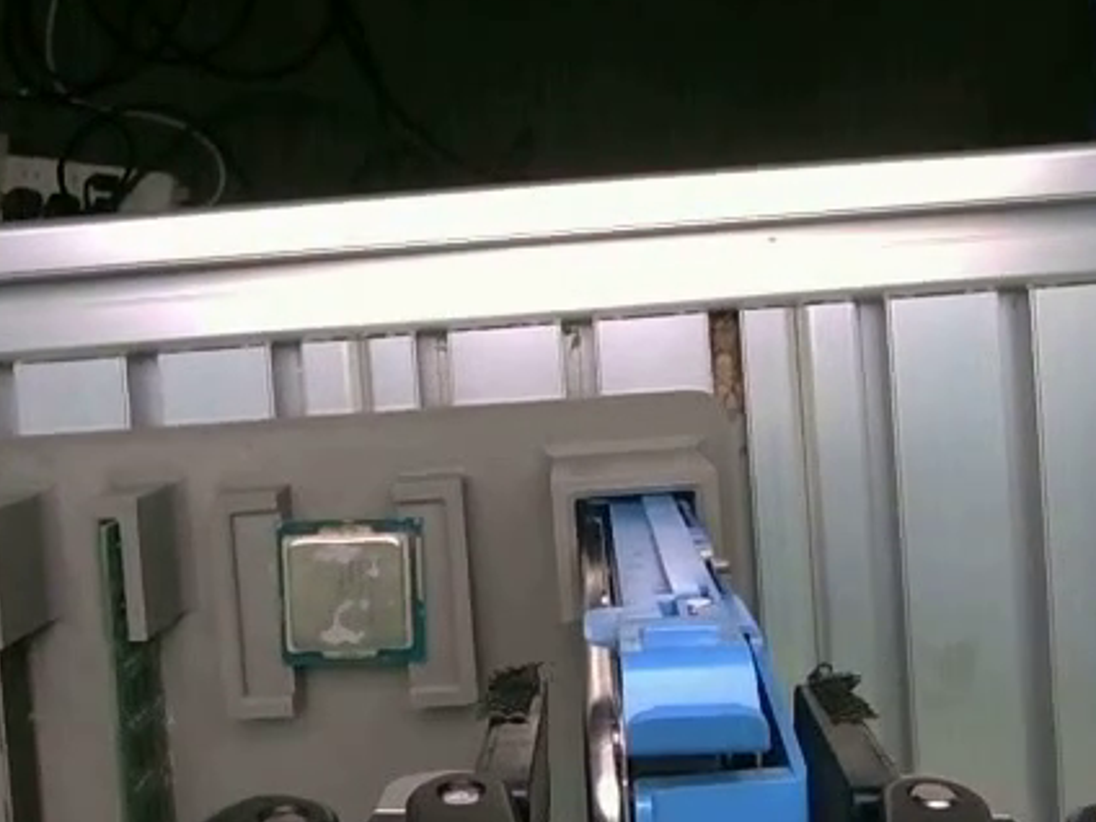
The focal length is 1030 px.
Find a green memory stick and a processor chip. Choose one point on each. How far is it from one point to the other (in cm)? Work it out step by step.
Green memory stick: at (143, 686), depth ≈ 25.6 cm
Processor chip: at (350, 588), depth ≈ 25.5 cm
Gap in the image plane ≈ 5.9 cm
Depth gap = 25.6 − 25.5 = 0.1 cm
Total distance = √(gap in the image plane² + depth gap²) = √(5.9² + 0.1²) = 5.9 cm
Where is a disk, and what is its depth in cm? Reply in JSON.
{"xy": [699, 776], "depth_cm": 11.9}
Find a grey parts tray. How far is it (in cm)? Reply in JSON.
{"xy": [515, 443], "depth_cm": 26.8}
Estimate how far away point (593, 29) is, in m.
1.075
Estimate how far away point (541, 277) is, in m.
0.275
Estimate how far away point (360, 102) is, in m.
1.083
